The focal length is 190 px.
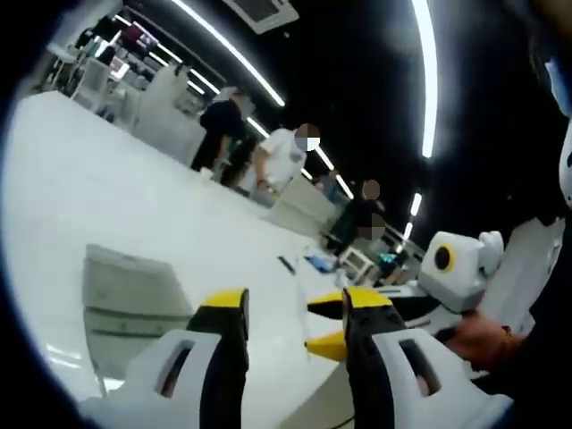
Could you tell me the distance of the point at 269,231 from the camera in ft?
3.49

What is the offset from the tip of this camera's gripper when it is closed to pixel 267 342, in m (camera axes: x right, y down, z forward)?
(-0.048, 0.211, 0.172)

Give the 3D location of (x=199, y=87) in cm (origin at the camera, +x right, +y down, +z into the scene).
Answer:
(-252.9, -322.8, 388.0)

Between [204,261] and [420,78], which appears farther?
[420,78]

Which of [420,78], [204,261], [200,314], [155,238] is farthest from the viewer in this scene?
[420,78]

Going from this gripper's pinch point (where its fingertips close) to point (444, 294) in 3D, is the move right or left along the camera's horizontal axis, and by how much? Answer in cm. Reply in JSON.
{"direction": "right", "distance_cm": 14.0}

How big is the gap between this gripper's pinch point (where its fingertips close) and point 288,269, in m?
0.63

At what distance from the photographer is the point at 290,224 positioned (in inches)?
55.27

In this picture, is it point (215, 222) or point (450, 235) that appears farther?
point (215, 222)

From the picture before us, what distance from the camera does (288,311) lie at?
44.6 centimetres

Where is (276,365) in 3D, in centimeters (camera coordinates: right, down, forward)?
(-3.1, 28.0, 25.1)

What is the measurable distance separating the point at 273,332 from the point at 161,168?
781mm

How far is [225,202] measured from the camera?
0.97 metres

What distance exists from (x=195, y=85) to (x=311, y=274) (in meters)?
5.36

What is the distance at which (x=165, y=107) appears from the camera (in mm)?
849

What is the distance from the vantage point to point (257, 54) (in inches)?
111.57

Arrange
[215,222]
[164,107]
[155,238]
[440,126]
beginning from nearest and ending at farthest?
[155,238] → [215,222] → [164,107] → [440,126]

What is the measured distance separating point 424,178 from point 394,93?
201.5 cm

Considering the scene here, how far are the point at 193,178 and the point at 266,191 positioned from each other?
2.533 ft

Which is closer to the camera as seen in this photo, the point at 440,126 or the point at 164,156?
the point at 164,156

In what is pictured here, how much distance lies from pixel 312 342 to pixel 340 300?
5.8cm

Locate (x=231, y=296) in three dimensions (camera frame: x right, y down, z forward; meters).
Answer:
(-0.035, 0.050, 0.094)

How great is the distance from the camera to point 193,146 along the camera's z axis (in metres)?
1.06

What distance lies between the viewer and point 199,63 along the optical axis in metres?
3.40

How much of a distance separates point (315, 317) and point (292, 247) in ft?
1.97

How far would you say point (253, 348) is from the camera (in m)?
0.26

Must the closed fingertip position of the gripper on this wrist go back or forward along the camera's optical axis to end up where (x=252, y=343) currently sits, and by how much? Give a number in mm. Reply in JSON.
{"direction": "forward", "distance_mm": 148}
